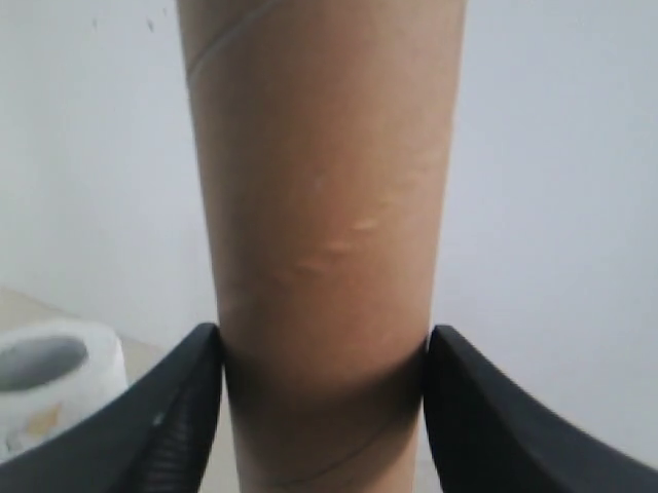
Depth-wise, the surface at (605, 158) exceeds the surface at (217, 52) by 295 mm.
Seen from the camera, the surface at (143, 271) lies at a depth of 702 mm.
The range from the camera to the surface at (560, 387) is 433 mm.
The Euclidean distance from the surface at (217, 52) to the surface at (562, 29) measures 363 mm.
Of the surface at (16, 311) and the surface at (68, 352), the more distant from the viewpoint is the surface at (16, 311).
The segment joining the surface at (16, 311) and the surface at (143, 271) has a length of 325 mm.
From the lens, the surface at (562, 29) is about 369 mm away.
